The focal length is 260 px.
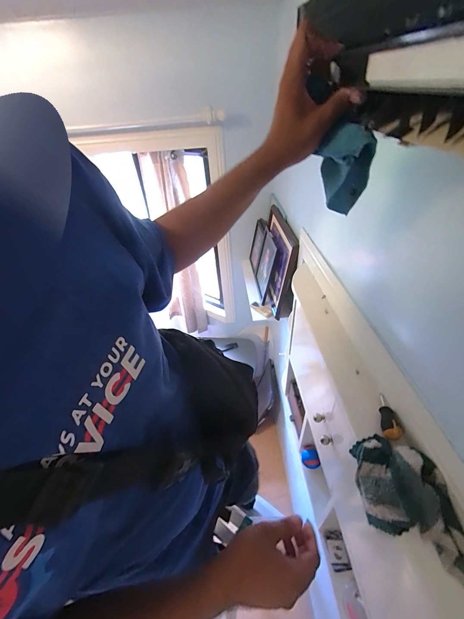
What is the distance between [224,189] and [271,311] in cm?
98.8

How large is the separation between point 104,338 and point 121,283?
0.177ft

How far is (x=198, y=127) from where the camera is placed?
1314mm

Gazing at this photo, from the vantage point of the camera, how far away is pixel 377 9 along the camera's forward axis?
10.70 inches

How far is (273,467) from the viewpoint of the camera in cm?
205.6

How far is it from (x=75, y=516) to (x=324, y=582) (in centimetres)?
191.0

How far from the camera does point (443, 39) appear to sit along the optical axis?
168 millimetres

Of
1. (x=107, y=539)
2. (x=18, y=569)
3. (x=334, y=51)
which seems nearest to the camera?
(x=18, y=569)

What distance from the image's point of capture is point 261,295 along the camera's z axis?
5.007 feet

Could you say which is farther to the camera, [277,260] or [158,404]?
[277,260]

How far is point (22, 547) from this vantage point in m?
0.181

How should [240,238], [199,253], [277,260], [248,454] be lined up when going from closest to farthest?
[199,253] → [248,454] → [277,260] → [240,238]

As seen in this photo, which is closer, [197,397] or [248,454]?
[197,397]

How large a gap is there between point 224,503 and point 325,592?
140.6cm

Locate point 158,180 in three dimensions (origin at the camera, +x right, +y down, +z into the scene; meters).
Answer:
(-0.458, -0.800, 1.620)

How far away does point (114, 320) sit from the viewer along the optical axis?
0.757 feet

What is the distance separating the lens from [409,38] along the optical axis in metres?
0.198

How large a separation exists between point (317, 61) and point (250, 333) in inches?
84.01

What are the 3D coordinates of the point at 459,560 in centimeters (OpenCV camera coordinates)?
(31.0, 34.1, 35.6)

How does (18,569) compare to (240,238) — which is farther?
(240,238)

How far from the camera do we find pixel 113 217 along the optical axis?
0.258 m

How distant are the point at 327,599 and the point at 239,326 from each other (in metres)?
1.680

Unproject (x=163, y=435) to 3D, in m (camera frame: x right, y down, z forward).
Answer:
(-0.078, 0.143, 0.299)
